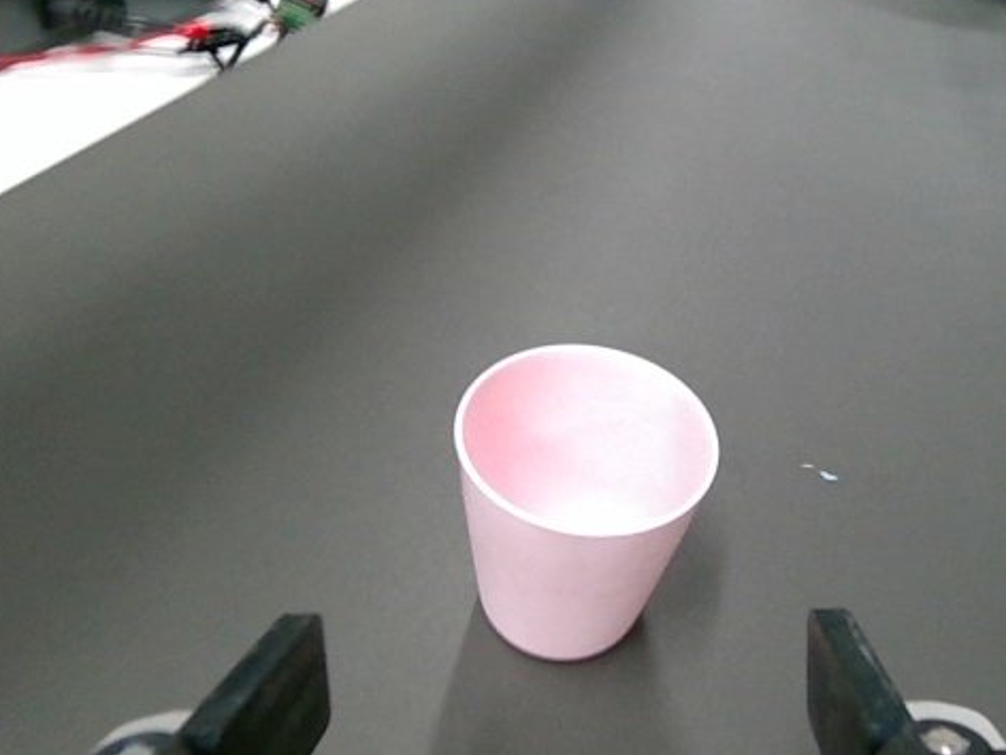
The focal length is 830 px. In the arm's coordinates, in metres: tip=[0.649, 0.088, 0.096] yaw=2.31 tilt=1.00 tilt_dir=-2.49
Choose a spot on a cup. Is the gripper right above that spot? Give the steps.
Cup: pixel (585, 446)
Going straight down, the gripper lands: below the image
Error right in the image ~ 0.003 m
Error up in the image ~ 0.118 m
Image right, in the arm's axes = (cos(yaw), sin(yaw)) = (cos(2.31), sin(2.31)) = (-0.674, 0.739)
Image up, in the arm's axes = (-sin(yaw), cos(yaw)) = (-0.739, -0.674)
Move = error right * image right + error up * image up = 0.003 * (-0.674, 0.739) + 0.118 * (-0.739, -0.674) = (-0.089, -0.077) m
Goal = tip + move = (0.649, 0.088) + (-0.089, -0.077) = (0.560, 0.011) m
Length of the move = sqrt((-0.089)**2 + (-0.077)**2) = 0.118 m
Lined up (within 0.02 m)? 0.118 >= 0.02, so no
